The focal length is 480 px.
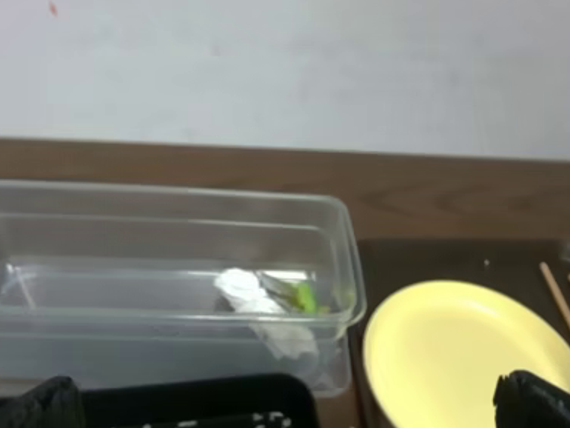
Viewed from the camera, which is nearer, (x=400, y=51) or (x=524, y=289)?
(x=524, y=289)

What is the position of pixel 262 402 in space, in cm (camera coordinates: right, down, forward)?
(-1.6, 14.0, 35.2)

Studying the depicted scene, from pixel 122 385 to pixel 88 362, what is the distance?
3.7 cm

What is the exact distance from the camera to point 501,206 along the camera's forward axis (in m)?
0.586

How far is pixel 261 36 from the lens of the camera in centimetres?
54.2

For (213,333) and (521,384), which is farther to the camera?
(213,333)

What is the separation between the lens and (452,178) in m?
0.624

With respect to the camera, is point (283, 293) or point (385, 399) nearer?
point (385, 399)

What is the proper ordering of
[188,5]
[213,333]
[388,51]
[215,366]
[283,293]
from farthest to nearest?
[388,51] > [188,5] > [283,293] > [215,366] > [213,333]

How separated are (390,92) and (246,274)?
309mm

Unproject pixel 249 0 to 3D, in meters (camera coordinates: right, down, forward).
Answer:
(-0.038, -0.227, 0.518)

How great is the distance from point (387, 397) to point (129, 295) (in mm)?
237

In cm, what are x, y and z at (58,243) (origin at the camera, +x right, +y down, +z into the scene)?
(-19.9, 2.6, 42.2)

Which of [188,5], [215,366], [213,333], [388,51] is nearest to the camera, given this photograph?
[213,333]

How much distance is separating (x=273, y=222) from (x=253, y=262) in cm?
5.1

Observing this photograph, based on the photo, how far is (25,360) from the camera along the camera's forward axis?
1.111 feet

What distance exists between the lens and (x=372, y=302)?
0.447 m

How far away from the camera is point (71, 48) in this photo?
1.765 ft

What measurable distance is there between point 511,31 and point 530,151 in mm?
181

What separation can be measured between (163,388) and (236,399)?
0.053 m

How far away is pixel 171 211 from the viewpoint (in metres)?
0.411

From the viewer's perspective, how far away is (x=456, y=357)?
0.408 metres

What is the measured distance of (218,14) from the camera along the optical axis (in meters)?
0.525
